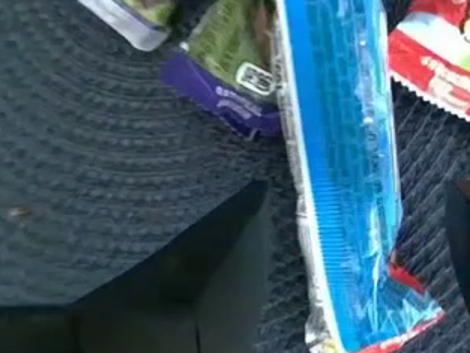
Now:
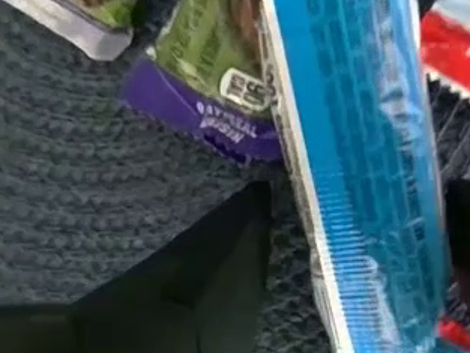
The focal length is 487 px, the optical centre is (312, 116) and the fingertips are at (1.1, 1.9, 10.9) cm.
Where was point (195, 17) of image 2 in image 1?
[222, 22]
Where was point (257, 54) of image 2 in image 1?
[267, 53]
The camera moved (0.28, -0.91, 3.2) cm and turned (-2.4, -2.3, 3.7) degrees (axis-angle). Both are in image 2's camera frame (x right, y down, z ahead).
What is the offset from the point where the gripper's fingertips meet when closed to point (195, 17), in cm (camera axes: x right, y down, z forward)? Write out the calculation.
In image 1: (222, 22)
Lens distortion: small
With the camera's turn undone = (222, 22) rotated by (2.4, 2.3, -3.7) degrees = (235, 7)
Shift in x = 235 − 195 = 40 px
Pixels from centre = 235 − 312 = -77 px
Depth = (focal length × move right − pixels from centre × move ahead) / shift = (487 × 0.28 − (-77) × 3.2) / 40 = (136.36 − (-246.4)) / 40 = 382.76 / 40 = 9.6 cm
Right of the camera = (x − centre x) × depth / focal length = (195 − 312) × 9.6 / 487 = -2.3 cm
Down from the camera = (y − centre y) × depth / focal length = (17 − 116) × 9.6 / 487 = -2.0 cm
Offset = (right, down, depth) − fingertips = (-2.3, -2.0, 9.6) − (1.1, 1.9, 10.9) = (-3.4, -3.9, -1.3) cm
If I closed now, would that point be between the fingertips? no
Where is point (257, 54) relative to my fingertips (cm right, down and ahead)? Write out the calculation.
In image 1: (267, 53)
Lens distortion: small
With the camera's turn undone = (267, 53) rotated by (2.4, 2.3, -3.7) degrees = (282, 35)
Shift in x = 282 − 257 = 25 px
Pixels from centre = 282 − 312 = -30 px
Depth = (focal length × move right − pixels from centre × move ahead) / shift = (487 × 0.28 − (-30) × 3.2) / 25 = (136.36 − (-96)) / 25 = 232.36 / 25 = 9.3 cm
Right of the camera = (x − centre x) × depth / focal length = (257 − 312) × 9.3 / 487 = -1.1 cm
Down from the camera = (y − centre y) × depth / focal length = (54 − 116) × 9.3 / 487 = -1.2 cm
Offset = (right, down, depth) − fingertips = (-1.1, -1.2, 9.3) − (1.1, 1.9, 10.9) = (-2.2, -3.1, -1.6) cm
If I closed now, would that point be between the fingertips? no
